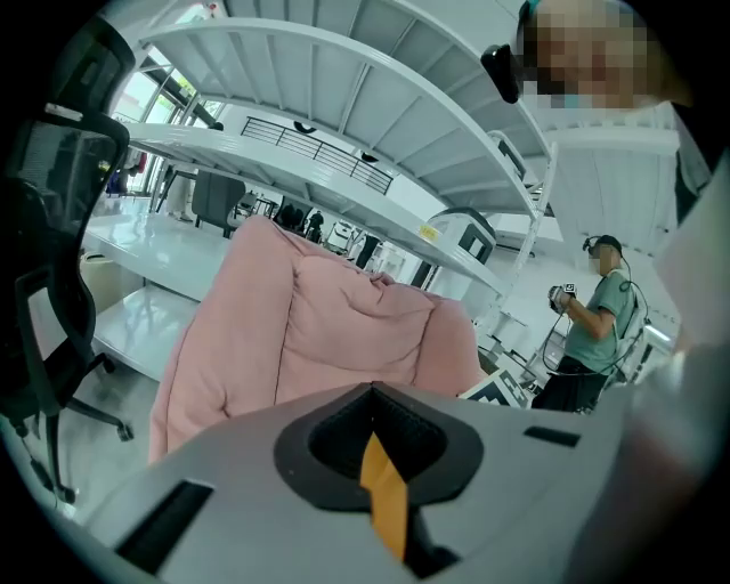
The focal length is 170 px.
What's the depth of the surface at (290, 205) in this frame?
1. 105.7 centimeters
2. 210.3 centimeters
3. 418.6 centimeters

2.

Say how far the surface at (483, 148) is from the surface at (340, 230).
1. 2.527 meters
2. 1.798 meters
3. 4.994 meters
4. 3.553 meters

3.

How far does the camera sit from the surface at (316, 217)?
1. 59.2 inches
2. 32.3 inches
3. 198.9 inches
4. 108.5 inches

3.

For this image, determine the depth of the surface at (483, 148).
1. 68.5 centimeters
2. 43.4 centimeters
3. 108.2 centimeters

2.

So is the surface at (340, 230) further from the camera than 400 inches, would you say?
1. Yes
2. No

2.

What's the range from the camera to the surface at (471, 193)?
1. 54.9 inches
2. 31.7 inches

2.

